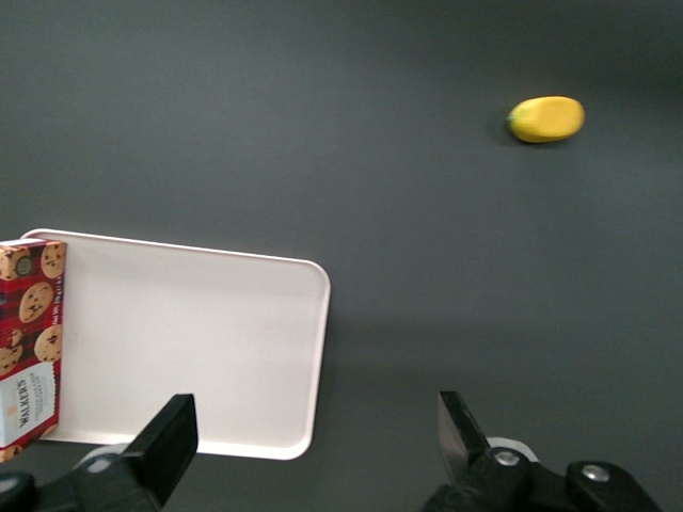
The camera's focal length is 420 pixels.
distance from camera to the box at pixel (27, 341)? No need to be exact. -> approx. 45 cm
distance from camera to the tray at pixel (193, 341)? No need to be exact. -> approx. 52 cm
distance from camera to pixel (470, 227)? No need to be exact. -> approx. 52 cm
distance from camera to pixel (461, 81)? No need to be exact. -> approx. 50 cm
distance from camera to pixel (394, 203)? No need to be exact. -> approx. 51 cm
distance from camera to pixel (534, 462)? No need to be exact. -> approx. 10 cm
